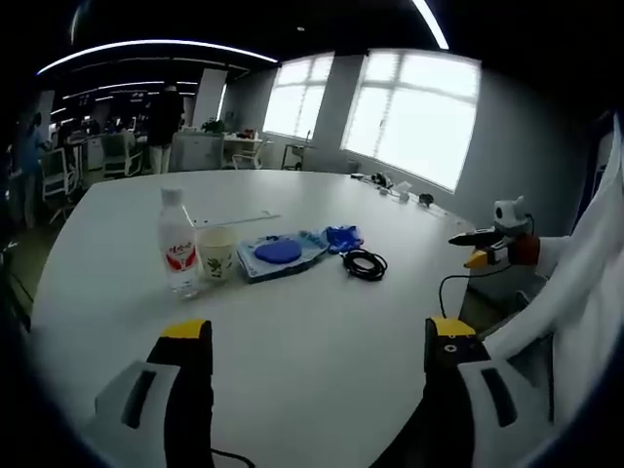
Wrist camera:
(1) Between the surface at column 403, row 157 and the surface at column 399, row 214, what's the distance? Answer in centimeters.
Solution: 168.8 cm
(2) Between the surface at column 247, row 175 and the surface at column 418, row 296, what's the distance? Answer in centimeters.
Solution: 94.2 cm
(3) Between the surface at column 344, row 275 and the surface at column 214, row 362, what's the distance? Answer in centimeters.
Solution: 31.5 cm
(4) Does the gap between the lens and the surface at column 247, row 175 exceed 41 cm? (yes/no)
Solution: Yes
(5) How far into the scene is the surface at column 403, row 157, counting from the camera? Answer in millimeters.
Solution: 2303 mm
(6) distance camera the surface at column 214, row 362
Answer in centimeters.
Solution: 19.7 cm
